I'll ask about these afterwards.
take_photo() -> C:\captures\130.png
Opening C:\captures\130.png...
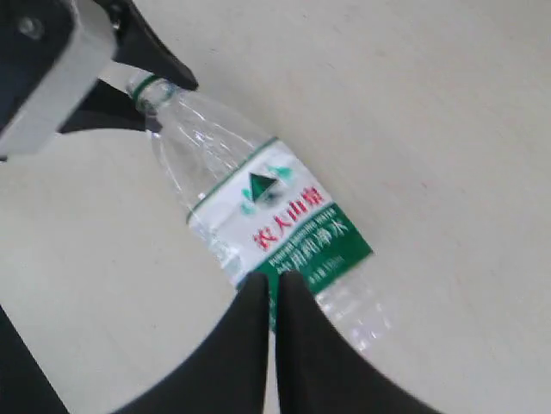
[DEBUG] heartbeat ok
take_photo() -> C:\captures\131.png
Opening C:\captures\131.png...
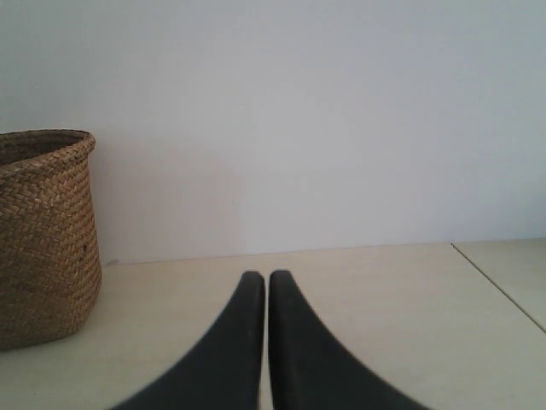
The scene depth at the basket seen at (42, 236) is 48 cm.
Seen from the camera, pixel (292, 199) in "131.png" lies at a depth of 70 cm.
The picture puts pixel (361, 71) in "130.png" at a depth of 27 cm.
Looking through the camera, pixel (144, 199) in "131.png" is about 68 cm away.
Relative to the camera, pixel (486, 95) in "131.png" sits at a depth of 65 cm.
